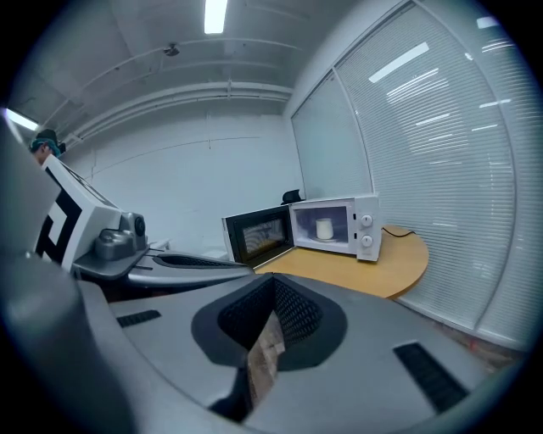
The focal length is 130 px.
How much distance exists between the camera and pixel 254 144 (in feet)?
6.705

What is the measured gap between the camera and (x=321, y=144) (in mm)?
1457

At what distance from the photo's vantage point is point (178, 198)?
1.744 metres

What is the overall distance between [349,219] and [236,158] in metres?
1.983

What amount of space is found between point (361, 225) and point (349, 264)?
0.166 m

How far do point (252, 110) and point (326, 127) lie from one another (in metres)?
1.526

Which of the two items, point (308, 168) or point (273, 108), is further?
point (273, 108)

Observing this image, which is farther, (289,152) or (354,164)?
(289,152)

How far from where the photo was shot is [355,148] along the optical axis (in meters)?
1.041

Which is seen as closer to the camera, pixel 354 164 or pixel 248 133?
pixel 354 164

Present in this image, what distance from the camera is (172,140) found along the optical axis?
165.7 cm

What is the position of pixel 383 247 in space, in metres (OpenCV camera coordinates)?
(0.543, 0.163, 0.509)

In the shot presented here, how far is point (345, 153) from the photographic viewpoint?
1162 millimetres

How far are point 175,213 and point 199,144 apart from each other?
3.883ft

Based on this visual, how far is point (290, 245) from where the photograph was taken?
711 mm

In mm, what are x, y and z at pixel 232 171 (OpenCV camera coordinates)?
(-660, -688, 1962)

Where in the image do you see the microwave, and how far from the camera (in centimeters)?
[335, 227], 61.2 centimeters

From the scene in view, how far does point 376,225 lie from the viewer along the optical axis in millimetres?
386
